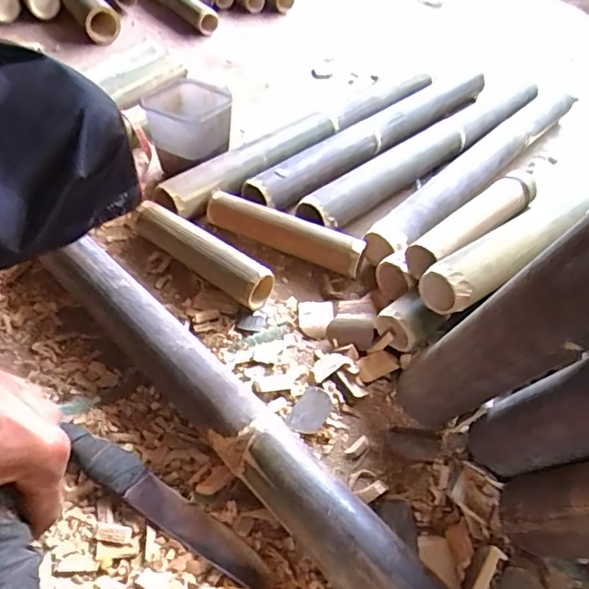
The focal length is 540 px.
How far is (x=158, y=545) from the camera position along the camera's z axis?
1.537ft

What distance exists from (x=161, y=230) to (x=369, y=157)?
359 millimetres

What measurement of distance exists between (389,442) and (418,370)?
0.272ft

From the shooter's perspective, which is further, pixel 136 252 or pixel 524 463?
pixel 136 252

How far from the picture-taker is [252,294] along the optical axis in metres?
0.65

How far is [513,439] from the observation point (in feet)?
1.55

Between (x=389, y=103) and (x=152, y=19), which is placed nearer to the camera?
(x=389, y=103)

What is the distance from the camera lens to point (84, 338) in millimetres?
635

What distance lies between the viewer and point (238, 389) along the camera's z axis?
0.52 metres

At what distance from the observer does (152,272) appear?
71.2 cm

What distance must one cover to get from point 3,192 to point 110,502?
0.957 feet

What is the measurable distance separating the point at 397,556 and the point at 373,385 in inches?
8.02

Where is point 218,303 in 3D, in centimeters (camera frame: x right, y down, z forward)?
(-9.6, 1.1, 67.6)

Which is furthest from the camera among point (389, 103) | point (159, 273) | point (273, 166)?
point (389, 103)

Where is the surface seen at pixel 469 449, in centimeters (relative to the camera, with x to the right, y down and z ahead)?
(17.6, 15.6, 53.9)

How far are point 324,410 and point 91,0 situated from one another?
1.11 m

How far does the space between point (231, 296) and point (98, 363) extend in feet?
0.57

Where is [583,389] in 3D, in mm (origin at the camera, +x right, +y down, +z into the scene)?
(212, 70, 393)

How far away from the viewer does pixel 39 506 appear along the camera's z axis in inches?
11.82

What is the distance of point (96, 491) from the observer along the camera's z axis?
19.86 inches

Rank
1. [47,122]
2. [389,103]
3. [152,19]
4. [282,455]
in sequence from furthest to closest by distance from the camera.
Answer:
[152,19] > [389,103] > [282,455] > [47,122]

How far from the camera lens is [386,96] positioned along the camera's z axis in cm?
97.4

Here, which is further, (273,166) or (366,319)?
(273,166)
